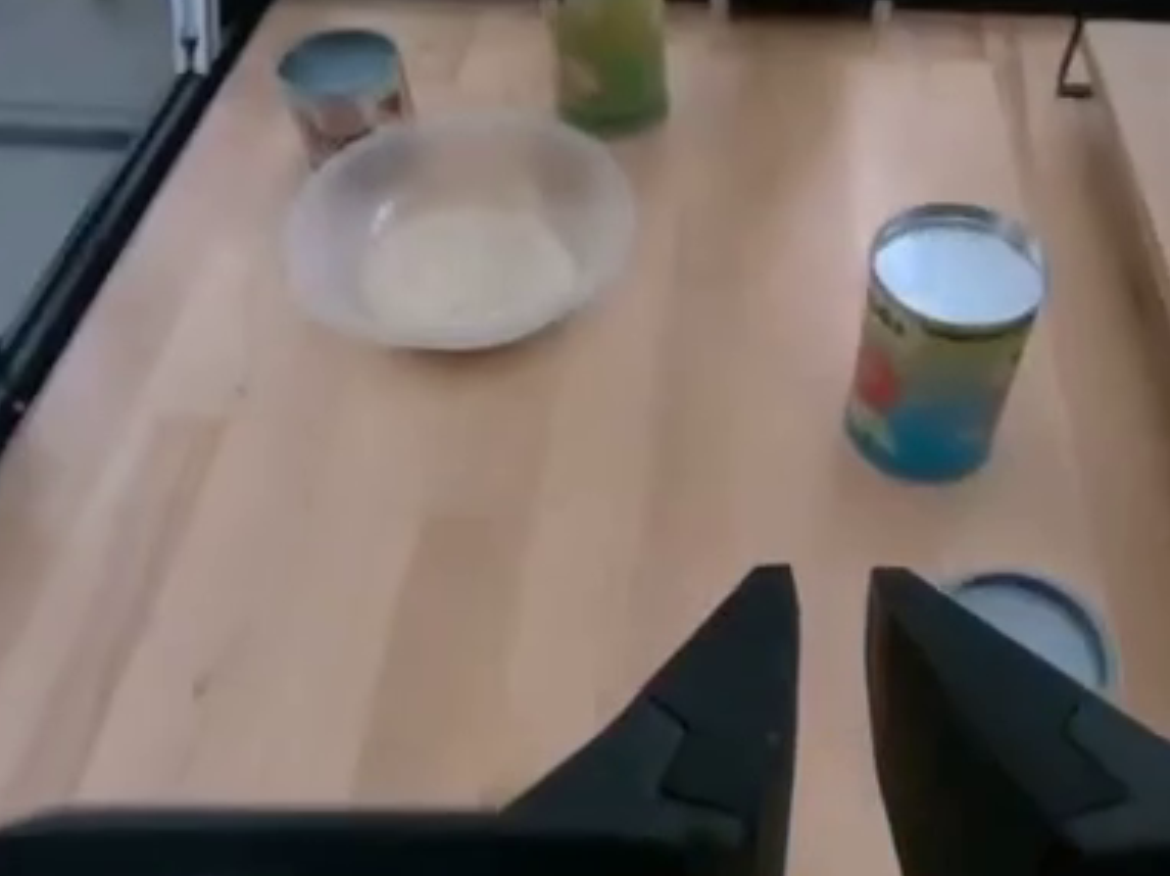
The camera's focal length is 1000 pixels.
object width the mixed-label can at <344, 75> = 0.056 metres
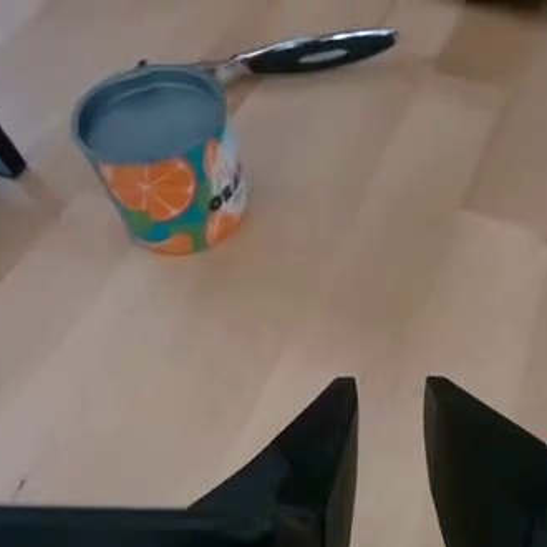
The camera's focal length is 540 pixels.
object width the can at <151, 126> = 0.057 metres
